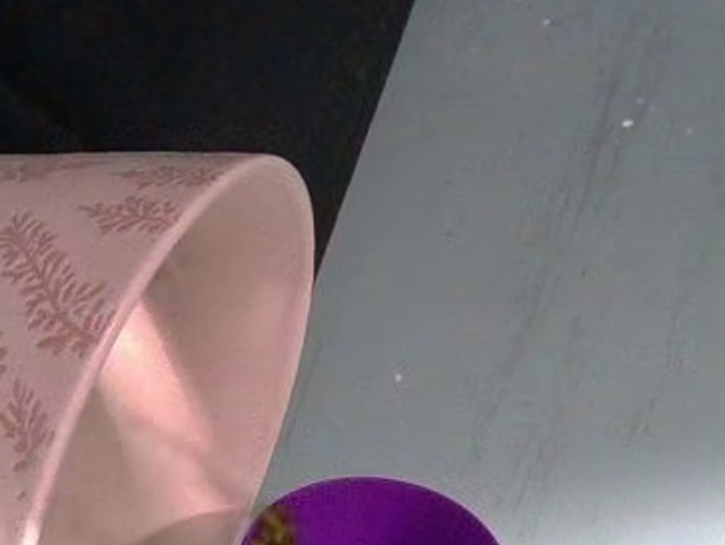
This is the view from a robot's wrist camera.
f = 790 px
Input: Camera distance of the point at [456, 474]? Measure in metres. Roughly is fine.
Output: 0.77 metres
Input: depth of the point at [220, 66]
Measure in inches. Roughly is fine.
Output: 12 inches
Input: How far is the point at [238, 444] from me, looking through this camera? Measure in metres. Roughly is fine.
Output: 0.23 metres
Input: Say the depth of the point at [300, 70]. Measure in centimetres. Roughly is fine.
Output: 39 centimetres
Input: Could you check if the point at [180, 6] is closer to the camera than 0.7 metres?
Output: Yes
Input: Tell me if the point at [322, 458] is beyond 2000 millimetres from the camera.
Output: No
